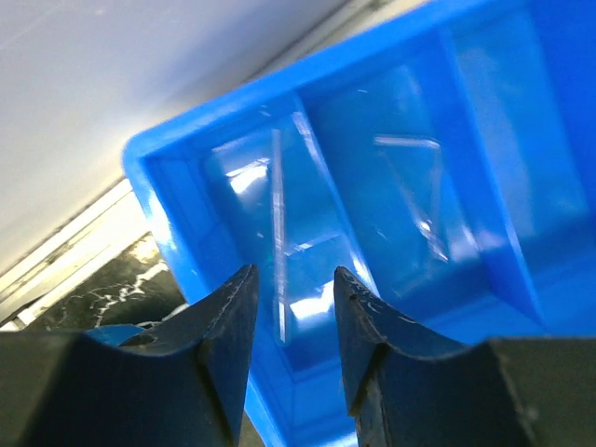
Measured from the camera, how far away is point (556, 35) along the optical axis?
9.17 inches

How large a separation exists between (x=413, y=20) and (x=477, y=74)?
105 mm

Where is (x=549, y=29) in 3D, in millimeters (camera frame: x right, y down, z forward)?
(163, -128, 233)

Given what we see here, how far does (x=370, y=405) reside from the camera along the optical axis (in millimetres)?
74

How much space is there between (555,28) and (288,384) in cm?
29.6

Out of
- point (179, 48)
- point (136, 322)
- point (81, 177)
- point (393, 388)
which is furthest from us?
point (136, 322)

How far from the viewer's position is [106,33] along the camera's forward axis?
126mm

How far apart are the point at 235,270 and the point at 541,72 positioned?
24.7cm

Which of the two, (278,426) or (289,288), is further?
(289,288)

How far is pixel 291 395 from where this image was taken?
24.8 cm

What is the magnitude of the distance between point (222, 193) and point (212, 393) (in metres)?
0.199

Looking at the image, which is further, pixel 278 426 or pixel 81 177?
pixel 81 177

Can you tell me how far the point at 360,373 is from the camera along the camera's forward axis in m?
0.083

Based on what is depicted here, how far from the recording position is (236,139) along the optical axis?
9.77 inches

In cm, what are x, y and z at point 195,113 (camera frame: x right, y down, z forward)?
(-4.9, -5.4, 17.1)

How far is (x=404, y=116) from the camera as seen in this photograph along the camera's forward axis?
9.79 inches

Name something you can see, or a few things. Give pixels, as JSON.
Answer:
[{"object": "blue bin", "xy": [187, 150]}]

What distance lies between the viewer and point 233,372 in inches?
3.63
